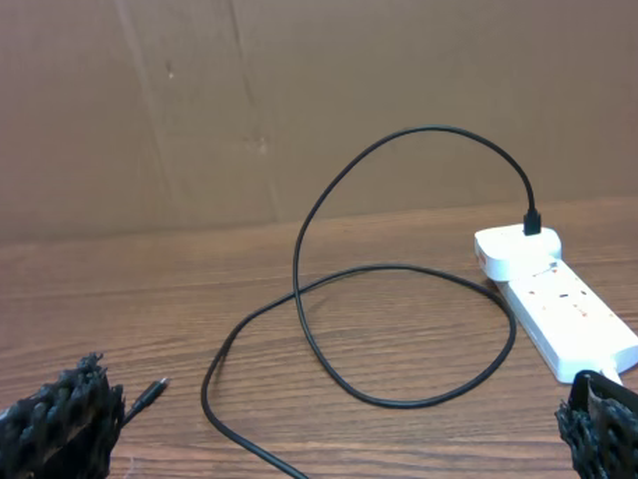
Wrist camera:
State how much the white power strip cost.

I can't tell the power strip's price from the photo.

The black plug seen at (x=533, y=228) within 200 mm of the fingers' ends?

Nope.

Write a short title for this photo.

Charging setup on a wooden surface

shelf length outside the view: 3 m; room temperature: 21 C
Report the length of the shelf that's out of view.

The shelf is 3 m long.

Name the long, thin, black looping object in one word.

Cable

